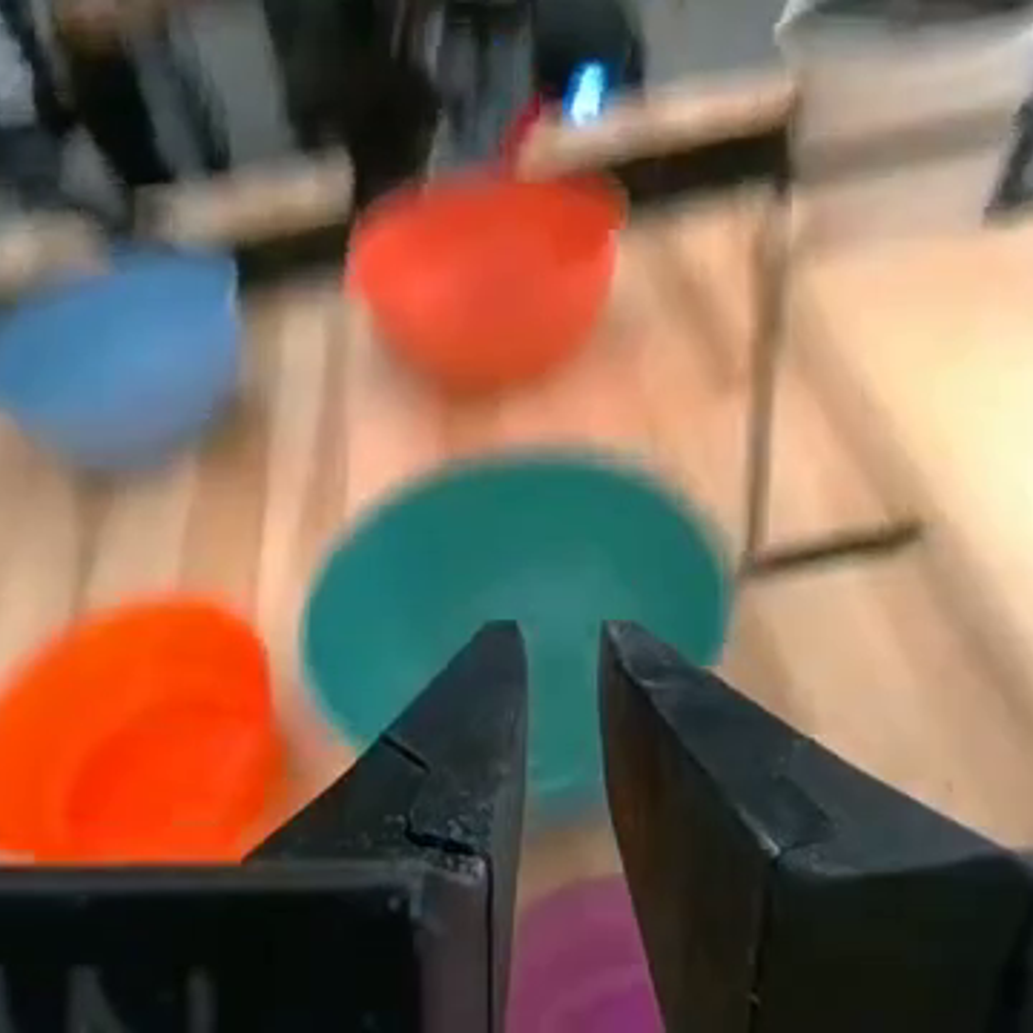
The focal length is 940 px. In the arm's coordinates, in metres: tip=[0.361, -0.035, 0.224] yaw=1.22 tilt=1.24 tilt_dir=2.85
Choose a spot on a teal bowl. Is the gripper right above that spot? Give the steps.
Teal bowl: pixel (509, 586)
Where the gripper would land: below the picture
Gap right in the picture ≈ -0.032 m
Gap up in the picture ≈ 0.207 m
Picture right, in the arm's axes = (cos(yaw), sin(yaw)) = (cos(1.22), sin(1.22)) = (0.344, 0.939)
Picture up, in the arm's axes = (-sin(yaw), cos(yaw)) = (-0.939, 0.344)
Move = gap right × picture right + gap up × picture up = -0.032 × (0.344, 0.939) + 0.207 × (-0.939, 0.344) = (-0.205, 0.041) m
New position = tip + move = (0.361, -0.035) + (-0.205, 0.041) = (0.156, 0.006) m
Distance to move = √((-0.205)² + 0.041²) = 0.209 m
Lined up (within 0.02 m)? 0.209 ≥ 0.02, so no
